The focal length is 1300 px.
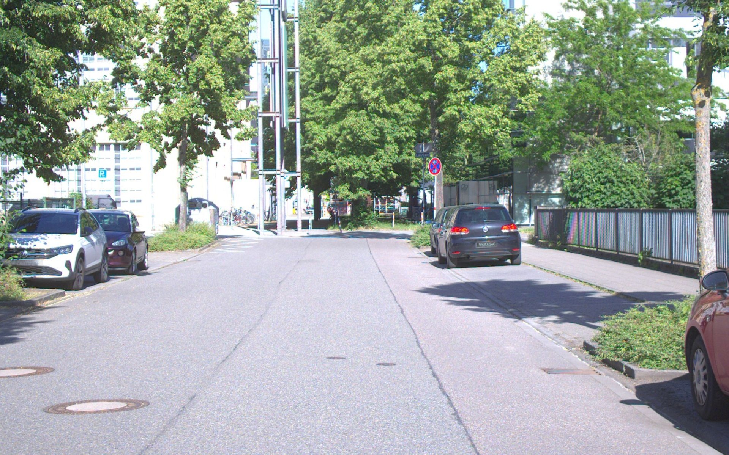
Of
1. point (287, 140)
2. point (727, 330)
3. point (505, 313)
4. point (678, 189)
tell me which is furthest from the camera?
point (287, 140)

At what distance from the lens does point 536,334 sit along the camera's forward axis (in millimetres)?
15079

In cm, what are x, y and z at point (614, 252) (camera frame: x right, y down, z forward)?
(612, 71, 3154)

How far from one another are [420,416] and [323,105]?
2323 inches

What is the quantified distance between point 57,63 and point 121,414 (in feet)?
41.8

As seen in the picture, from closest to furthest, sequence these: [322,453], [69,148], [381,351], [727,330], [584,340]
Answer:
1. [322,453]
2. [727,330]
3. [381,351]
4. [584,340]
5. [69,148]

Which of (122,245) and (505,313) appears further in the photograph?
(122,245)

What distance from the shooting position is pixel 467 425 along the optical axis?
887cm

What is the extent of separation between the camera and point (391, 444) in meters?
8.08

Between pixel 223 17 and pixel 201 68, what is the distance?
1.99 metres

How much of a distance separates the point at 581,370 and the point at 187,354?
3.93 meters

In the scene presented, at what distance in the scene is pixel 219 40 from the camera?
44.2 m

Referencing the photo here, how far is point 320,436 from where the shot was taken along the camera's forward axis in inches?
332

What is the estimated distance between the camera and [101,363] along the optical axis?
12.5m

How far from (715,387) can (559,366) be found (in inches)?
132

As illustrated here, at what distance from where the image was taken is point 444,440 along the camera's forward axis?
27.2 ft

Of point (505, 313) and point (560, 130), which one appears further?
point (560, 130)

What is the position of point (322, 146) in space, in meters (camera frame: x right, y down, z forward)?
(-2.15, -4.13, 71.14)

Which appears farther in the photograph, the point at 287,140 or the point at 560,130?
the point at 287,140

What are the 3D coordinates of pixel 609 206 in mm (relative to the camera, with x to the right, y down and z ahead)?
(6862, -452, 36123)

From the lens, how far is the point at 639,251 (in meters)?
29.4

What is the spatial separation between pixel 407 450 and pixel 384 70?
3786 cm

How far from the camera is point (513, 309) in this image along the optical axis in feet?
61.1
